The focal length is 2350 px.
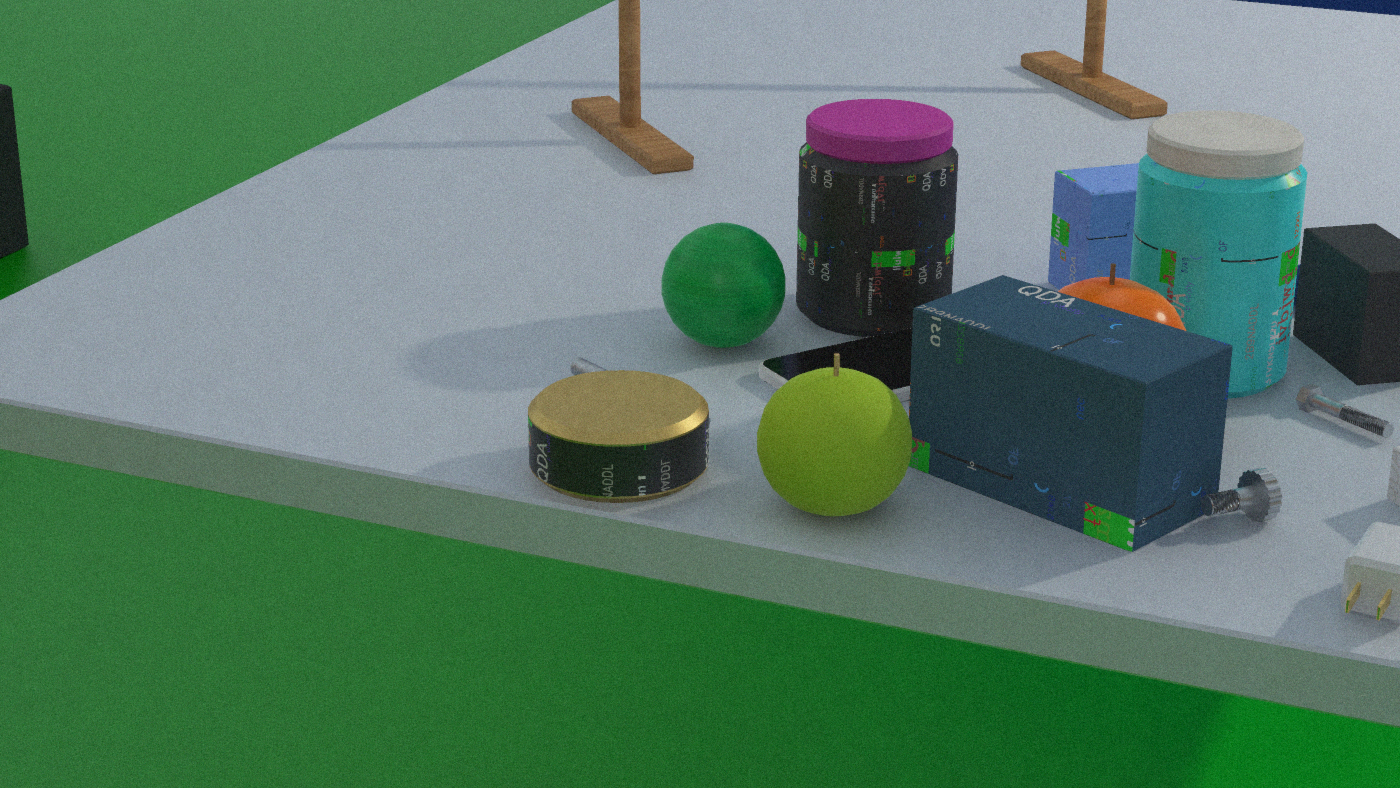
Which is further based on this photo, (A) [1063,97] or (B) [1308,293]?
(A) [1063,97]

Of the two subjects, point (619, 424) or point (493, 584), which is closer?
point (619, 424)

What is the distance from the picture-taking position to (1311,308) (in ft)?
4.13

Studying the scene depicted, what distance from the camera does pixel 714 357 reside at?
1.25m

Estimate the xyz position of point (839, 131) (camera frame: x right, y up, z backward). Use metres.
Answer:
(0.074, 0.139, -1.243)

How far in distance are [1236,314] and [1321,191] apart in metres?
0.39

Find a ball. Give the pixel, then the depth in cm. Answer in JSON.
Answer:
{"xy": [723, 285], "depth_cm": 122.2}

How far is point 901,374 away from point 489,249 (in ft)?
1.04

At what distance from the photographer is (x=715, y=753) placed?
6.700ft

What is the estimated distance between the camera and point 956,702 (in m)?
2.13

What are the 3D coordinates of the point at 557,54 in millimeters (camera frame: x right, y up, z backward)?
(-112, 268, -1851)

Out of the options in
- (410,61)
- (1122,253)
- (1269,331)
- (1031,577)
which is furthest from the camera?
(410,61)

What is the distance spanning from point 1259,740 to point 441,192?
0.96 m

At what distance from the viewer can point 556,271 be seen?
54.15 inches

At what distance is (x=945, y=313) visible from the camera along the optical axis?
1081mm

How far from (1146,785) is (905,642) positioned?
31.3cm

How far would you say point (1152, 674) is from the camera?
3.241 ft

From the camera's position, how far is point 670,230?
56.95 inches
